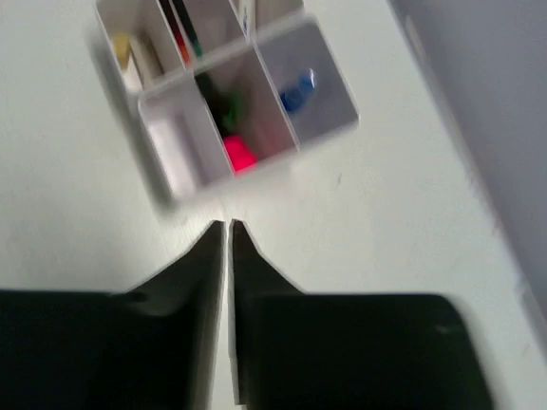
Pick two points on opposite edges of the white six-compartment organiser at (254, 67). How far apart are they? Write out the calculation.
Actual size ≈ 17.7 cm
Edges: (128, 104), (313, 18)
Apparent size = √((313 - 128)² + (104 - 18)²) = 204 px
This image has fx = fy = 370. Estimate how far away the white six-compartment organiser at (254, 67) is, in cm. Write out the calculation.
Distance from the camera = focal length · actual size / apparent size = 370 · 17.7 / 204 = 32.1 cm
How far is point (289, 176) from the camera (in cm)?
40.5
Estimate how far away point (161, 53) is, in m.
0.359
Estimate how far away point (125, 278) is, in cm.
34.6
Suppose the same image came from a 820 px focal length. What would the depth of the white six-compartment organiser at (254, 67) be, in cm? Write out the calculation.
Distance from the camera = focal length · actual size / apparent size = 820 · 17.7 / 204 = 71.1 cm
